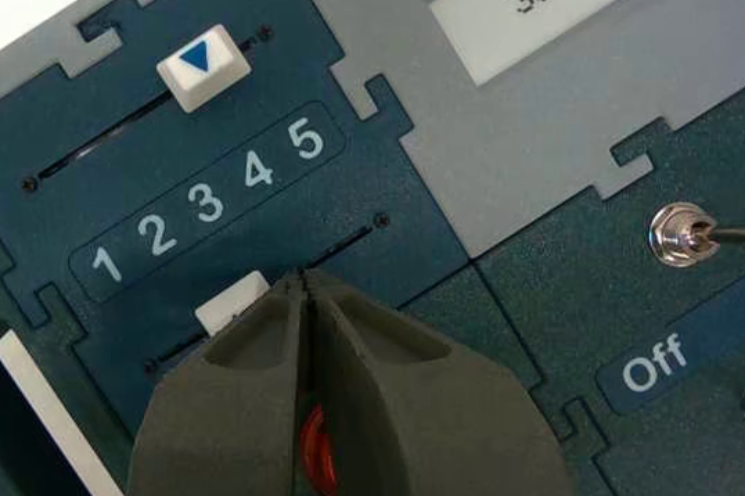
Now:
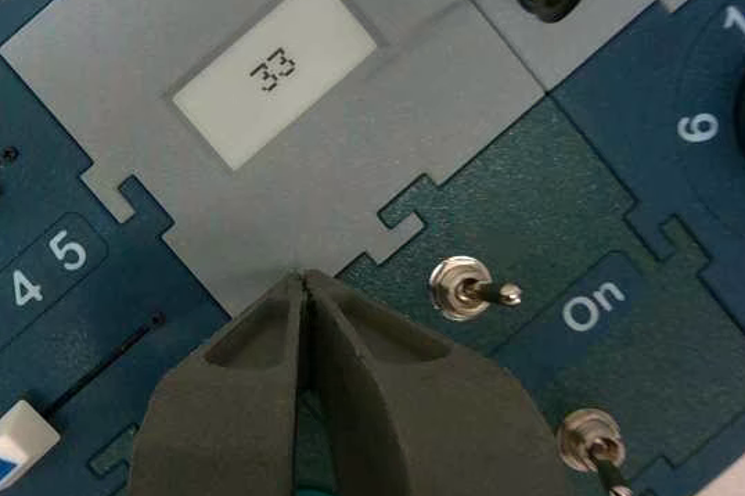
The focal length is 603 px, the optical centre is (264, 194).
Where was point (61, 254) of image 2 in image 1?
[298, 141]
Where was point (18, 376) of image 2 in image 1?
[233, 257]
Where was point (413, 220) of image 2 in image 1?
[644, 161]
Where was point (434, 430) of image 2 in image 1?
on the gripper
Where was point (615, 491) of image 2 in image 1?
out of view
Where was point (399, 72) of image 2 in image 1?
[654, 14]
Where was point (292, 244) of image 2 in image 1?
[524, 166]
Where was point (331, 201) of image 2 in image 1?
[568, 130]
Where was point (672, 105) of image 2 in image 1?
out of view
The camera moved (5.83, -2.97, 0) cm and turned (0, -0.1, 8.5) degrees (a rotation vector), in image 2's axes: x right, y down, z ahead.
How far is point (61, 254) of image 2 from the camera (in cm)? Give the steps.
In image 1: (298, 141)
Lens distortion: small
Corrected for the turn = (298, 141) rotated by (0, 0.1, -8.5) degrees = (291, 136)
Parallax in x = 291 - 61 = 230 px
Pixels from centre = 291 - 264 = 27 px
Depth = (focal length * move right - pixels from centre * move ahead) / parallax = (603 * 5.83 - 27 * 0) / 230 = (3515.49 - 0) / 230 = 3515.49 / 230 = 15.3 cm
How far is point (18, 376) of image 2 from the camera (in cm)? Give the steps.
In image 1: (233, 257)
Lens distortion: small
Corrected for the turn = (233, 257) rotated by (0, 0.1, -8.5) degrees = (244, 261)
Parallax in x = 244 - 18 = 226 px
Pixels from centre = 244 - 264 = -20 px
Depth = (focal length * move right - pixels from centre * move ahead) / parallax = (603 * 5.83 - (-20) * 0) / 226 = (3515.49 - 0) / 226 = 3515.49 / 226 = 15.6 cm
